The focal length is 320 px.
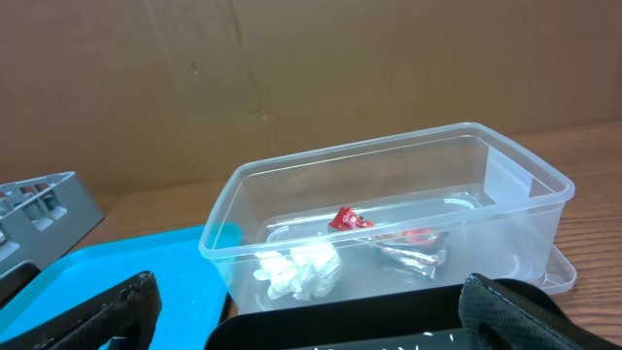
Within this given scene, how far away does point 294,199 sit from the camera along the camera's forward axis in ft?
1.442

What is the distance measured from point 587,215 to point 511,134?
0.845ft

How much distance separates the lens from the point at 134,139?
2.125 feet

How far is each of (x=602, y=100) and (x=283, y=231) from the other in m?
0.581

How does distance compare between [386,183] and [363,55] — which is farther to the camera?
[363,55]

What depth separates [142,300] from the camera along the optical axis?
3.38 inches

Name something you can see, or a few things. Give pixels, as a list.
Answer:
- clear tub (389, 185)

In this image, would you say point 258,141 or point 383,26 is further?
point 258,141

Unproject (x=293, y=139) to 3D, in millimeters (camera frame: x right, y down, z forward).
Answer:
(-30, -67, 616)

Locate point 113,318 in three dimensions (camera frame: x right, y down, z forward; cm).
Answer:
(-4.6, 3.4, 7.4)

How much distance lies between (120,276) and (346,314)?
0.334 meters

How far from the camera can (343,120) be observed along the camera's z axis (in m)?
0.589

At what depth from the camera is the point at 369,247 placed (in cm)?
25.4

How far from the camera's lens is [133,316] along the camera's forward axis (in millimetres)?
82

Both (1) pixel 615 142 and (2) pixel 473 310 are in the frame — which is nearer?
(2) pixel 473 310

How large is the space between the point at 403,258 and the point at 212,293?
0.737 feet

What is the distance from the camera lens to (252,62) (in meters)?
0.555

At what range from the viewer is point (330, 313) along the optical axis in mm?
266
